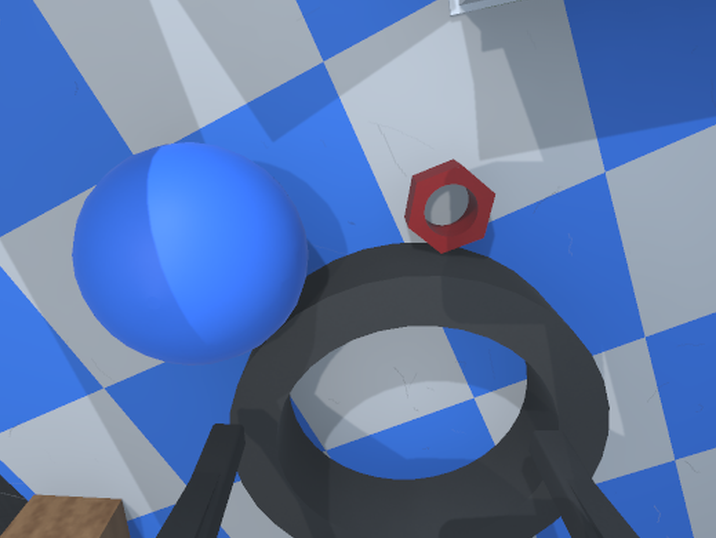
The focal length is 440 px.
> Which has more distance from the camera: the ball at 189,253 or the nut at 458,228? Tell me briefly.
I think the nut.
> In terms of depth, which comes first from the camera: the spot at 466,11 or the spot at 374,370? Tell me briefly.
The closer one is the spot at 466,11.
> What depth would a depth sensor at the camera report for the spot at 578,211? Tell me briefly.
Looks like 11.8cm.
> Given the spot at 493,301 and the spot at 671,424, return the one farther from the camera. Tell me briefly.
The spot at 671,424 is farther.
> For this image, is the spot at 25,76 less than 23cm away from the camera?
Yes
> Distance between the ball at 189,253 and the nut at 458,228 please
Tell me briefly.
About 6.8cm, straight-line.
> How far away does the spot at 643,439 sit from the point where this was shot? Tell me briefly.
That's 14.7cm.
